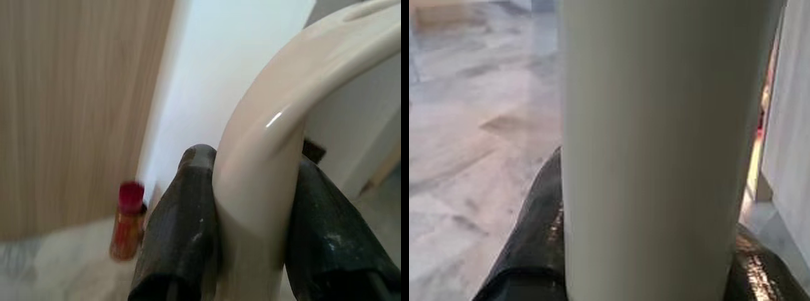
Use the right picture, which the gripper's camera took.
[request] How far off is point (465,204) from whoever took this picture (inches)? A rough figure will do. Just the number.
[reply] 53
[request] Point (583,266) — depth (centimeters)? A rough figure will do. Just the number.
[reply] 6
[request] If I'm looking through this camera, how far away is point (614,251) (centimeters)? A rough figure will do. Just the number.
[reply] 6
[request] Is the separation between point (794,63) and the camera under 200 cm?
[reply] Yes.
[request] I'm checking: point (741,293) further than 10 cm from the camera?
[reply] No.
